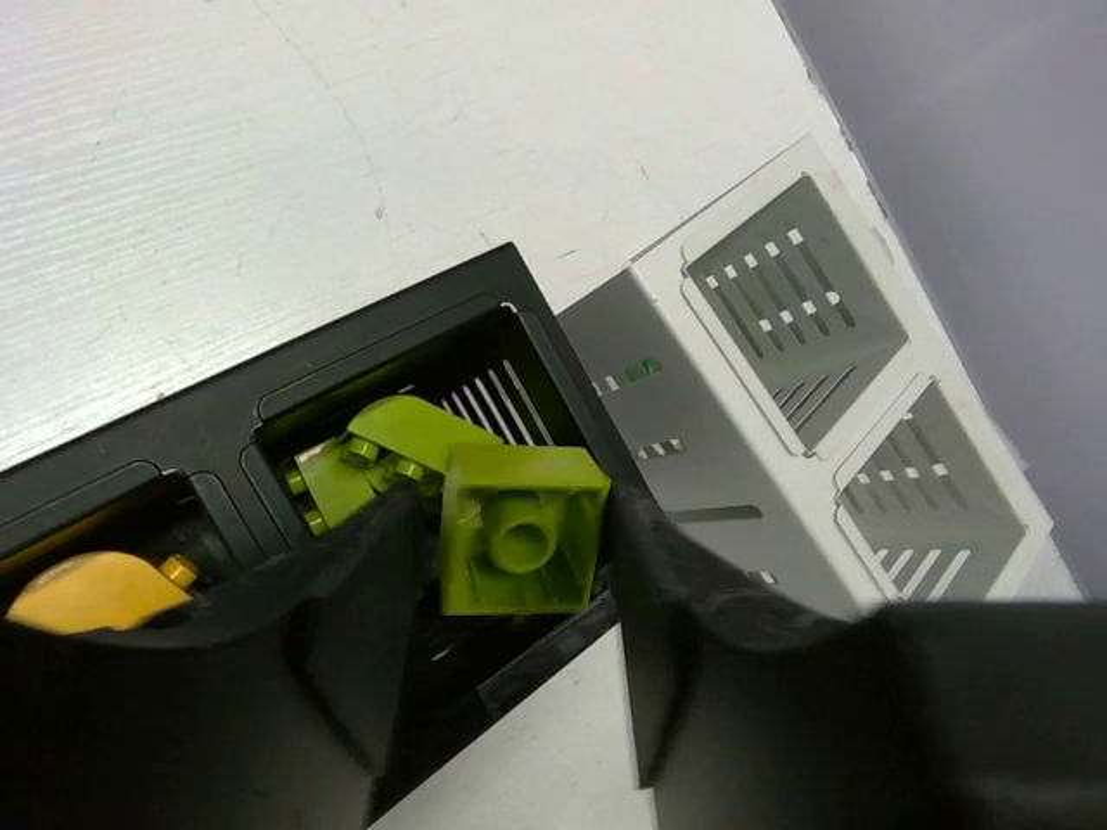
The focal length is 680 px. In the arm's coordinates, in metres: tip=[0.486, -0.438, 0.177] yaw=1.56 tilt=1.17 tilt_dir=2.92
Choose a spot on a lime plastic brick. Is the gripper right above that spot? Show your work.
Lime plastic brick: at (521, 505)
Where the gripper would land: (516, 497)
Error right in the image ≈ -0.002 m
Error up in the image ≈ -0.002 m
Image right, in the arm's axes = (cos(yaw), sin(yaw)) = (cos(1.56), sin(1.56)) = (0.011, 1.000)
Image up, in the arm's axes = (-sin(yaw), cos(yaw)) = (-1.000, 0.011)
Move = error right × image right + error up × image up = -0.002 × (0.011, 1.000) + (-0.002) × (-1.000, 0.011) = (0.002, -0.002) m
New position = tip + move = (0.486, -0.438) + (0.002, -0.002) = (0.488, -0.440) m
Length of the move = √(0.002² + (-0.002)²) = 0.003 m
Lined up (within 0.02 m)? 0.003 < 0.02, so yes
